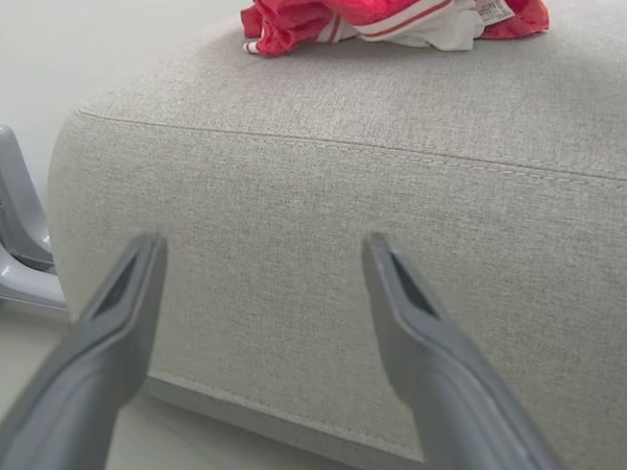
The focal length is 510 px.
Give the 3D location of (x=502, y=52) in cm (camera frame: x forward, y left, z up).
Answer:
(34.3, -12.6, 12.2)

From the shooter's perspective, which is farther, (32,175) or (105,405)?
(32,175)

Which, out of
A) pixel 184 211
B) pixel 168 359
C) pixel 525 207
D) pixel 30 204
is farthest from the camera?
pixel 30 204

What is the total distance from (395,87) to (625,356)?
0.195 m

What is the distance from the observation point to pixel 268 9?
35.1 cm

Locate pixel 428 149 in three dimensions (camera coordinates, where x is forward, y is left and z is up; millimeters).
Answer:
(287, -64, 48)

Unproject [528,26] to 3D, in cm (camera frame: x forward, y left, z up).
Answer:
(35.5, -14.9, 14.5)

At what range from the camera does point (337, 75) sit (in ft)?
1.109

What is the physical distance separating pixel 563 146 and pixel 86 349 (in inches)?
10.42

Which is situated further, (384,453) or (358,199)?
(384,453)

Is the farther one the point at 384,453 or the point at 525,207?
the point at 384,453

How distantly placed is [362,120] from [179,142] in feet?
0.399

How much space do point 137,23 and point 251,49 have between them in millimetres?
539

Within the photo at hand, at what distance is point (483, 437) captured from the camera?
6.4cm

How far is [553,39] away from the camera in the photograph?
0.356 m

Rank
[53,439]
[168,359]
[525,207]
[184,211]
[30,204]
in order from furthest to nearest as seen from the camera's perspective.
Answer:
[30,204], [168,359], [184,211], [525,207], [53,439]

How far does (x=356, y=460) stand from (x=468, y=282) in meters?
0.209

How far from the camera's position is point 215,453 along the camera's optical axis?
0.506 metres

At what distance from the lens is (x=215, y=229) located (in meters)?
0.330

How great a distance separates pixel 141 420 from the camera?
0.533 meters

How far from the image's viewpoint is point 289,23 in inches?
13.79

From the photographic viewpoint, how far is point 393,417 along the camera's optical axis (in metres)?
0.354

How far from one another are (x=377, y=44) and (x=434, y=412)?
33.5cm
